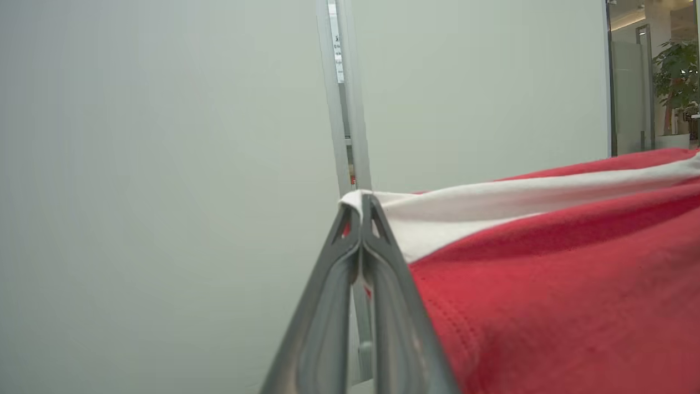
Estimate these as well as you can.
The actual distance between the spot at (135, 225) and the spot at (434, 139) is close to 70 centimeters.
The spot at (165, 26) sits 51 centimeters from the camera.
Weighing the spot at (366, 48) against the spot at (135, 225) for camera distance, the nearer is the spot at (135, 225).
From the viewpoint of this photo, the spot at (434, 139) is 71 centimeters away.
